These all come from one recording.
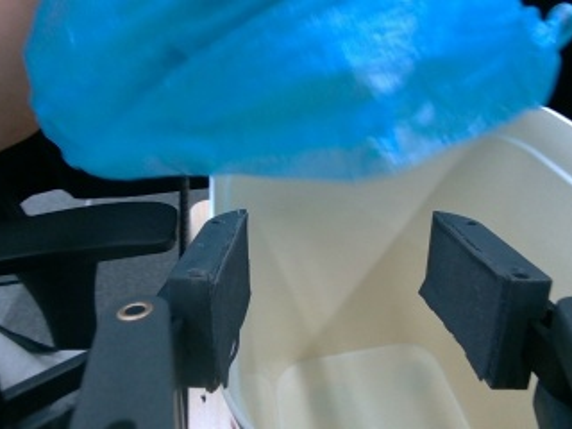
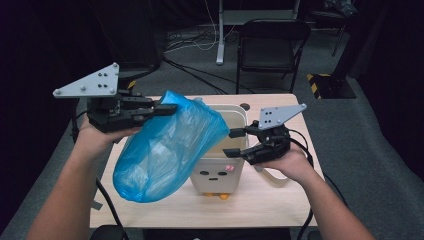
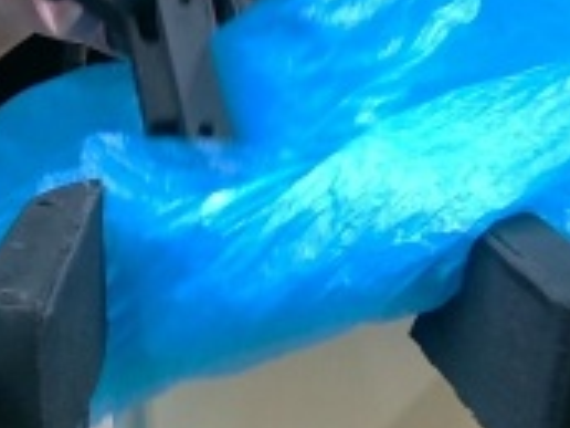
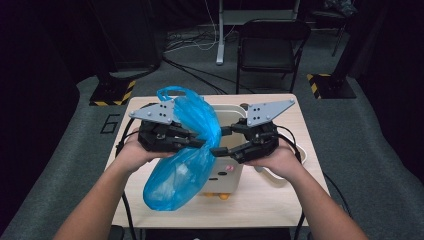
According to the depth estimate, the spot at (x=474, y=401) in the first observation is 28.7 cm from the camera.
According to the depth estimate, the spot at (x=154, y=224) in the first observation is 49.2 cm from the camera.
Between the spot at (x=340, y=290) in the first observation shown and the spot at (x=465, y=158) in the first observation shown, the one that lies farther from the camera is the spot at (x=340, y=290) in the first observation shown.
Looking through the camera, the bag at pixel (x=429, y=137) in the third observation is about 9.1 cm away.
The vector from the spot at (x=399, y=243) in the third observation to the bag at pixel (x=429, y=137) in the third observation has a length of 1.4 cm.
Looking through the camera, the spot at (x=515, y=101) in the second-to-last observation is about 9.3 cm away.
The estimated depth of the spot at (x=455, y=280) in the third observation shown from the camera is 9.1 cm.
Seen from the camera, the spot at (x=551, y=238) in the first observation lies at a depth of 18.6 cm.
